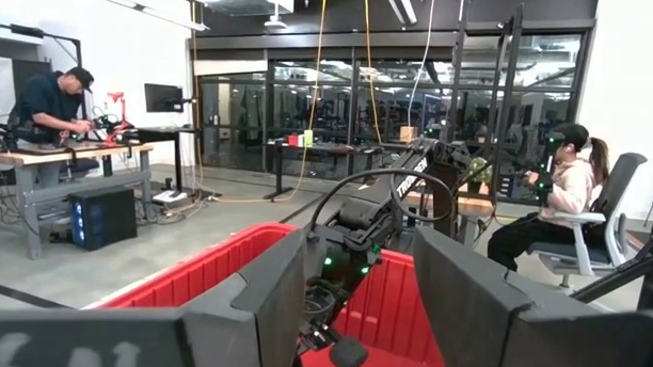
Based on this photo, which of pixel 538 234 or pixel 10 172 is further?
pixel 10 172

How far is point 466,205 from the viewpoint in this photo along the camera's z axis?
1906 mm

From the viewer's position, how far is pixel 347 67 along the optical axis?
15.843ft

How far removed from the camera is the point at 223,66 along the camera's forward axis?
5421 millimetres

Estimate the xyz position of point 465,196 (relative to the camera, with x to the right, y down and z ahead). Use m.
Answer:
(0.823, 0.079, 2.021)

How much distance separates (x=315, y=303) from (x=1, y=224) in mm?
3711

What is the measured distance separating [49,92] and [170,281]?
3469 mm

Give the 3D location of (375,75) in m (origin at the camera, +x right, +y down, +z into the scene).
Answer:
(0.667, -1.484, 4.718)

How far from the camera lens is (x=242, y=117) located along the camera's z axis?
549.8cm

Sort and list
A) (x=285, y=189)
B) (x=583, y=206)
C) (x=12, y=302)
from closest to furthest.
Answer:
(x=583, y=206), (x=12, y=302), (x=285, y=189)

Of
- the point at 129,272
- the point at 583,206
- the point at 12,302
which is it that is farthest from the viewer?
the point at 129,272

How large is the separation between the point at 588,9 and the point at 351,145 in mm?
3174

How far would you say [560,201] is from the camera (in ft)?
6.238

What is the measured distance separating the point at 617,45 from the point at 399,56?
2421mm

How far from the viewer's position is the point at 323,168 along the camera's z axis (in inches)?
206.79

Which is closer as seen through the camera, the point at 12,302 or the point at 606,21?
the point at 12,302

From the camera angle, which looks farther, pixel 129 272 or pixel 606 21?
pixel 606 21

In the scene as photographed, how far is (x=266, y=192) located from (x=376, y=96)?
2.068m

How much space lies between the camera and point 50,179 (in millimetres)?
2947

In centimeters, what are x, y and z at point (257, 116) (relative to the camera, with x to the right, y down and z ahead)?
(-107.3, -104.2, 541.7)

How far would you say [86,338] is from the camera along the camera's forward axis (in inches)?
1.39

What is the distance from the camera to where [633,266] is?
0.624m

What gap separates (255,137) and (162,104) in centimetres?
182.2
